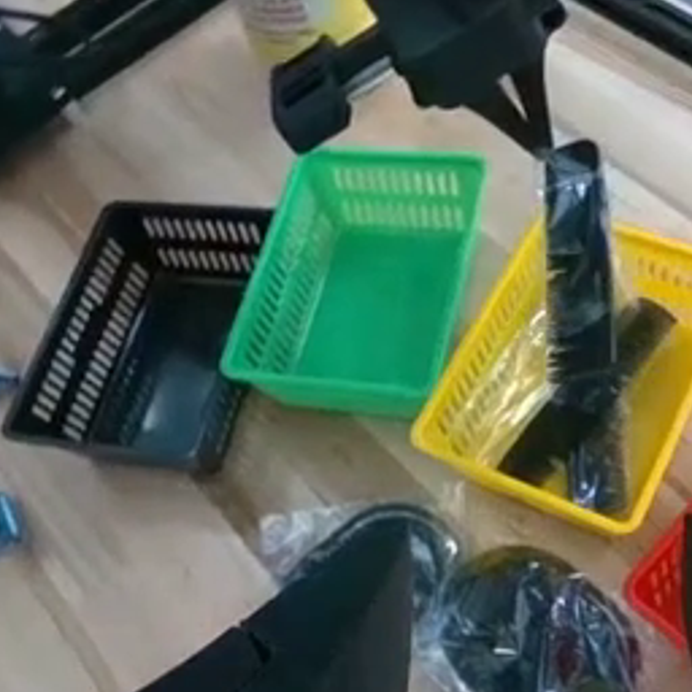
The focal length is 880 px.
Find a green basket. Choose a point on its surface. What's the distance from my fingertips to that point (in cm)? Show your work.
Where the fingertips would meet: at (560, 546), depth ≈ 10.9 cm
Green basket: at (341, 328), depth ≈ 51.2 cm
Forward = object depth - fingertip depth = 51.2 - 10.9 = 40.3 cm
Right of the fingertips ≈ -8.8 cm
Down from the fingertips ≈ -5.8 cm
Total distance = √(forward² + right² + down²) = √(40.3² + (-8.8)² + (-5.8)²) = 41.7 cm
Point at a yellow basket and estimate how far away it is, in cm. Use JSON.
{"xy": [690, 277], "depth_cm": 44.6}
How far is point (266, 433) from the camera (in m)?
0.487
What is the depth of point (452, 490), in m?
0.454
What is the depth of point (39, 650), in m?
0.445
